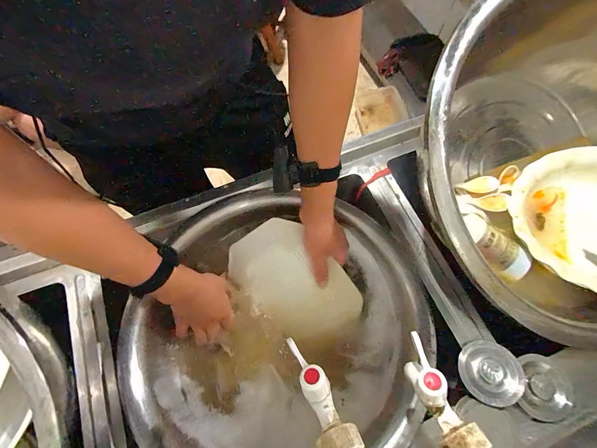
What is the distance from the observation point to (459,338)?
0.46 meters

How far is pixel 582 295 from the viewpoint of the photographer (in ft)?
1.63

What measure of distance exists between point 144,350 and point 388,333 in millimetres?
396

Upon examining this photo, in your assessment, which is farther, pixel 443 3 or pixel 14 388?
pixel 443 3

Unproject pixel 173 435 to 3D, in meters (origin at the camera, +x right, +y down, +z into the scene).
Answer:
(-0.174, 0.296, 0.422)

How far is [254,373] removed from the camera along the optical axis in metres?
0.51

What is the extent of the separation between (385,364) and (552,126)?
0.63 m

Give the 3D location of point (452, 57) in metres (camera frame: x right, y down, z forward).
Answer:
(0.215, -0.233, 0.424)

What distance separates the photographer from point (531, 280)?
541 millimetres

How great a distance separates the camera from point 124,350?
17.39 inches

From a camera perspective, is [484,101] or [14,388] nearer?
[14,388]

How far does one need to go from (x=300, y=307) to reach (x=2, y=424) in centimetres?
40.6

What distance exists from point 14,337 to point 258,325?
31.8 centimetres

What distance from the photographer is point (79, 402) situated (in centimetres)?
43.9

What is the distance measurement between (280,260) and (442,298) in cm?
27.4

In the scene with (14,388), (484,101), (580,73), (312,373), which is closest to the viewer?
(312,373)

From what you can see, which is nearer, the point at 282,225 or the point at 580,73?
the point at 282,225

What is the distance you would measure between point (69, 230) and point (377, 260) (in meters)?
0.45

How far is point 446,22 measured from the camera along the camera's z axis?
153.4 cm

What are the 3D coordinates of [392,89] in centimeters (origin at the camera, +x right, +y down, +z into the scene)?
(48.8, -69.5, 157.2)

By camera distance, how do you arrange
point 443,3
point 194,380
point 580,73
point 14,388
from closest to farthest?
1. point 14,388
2. point 194,380
3. point 580,73
4. point 443,3

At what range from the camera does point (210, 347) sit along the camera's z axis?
0.53m

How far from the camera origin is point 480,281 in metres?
0.42
